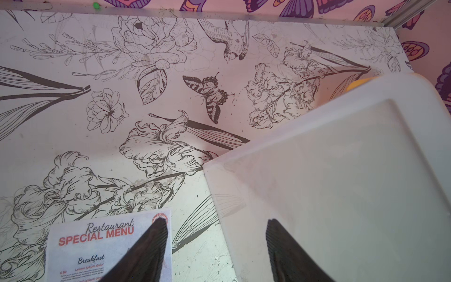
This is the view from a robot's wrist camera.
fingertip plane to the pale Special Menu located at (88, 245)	54mm
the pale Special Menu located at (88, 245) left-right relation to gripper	left
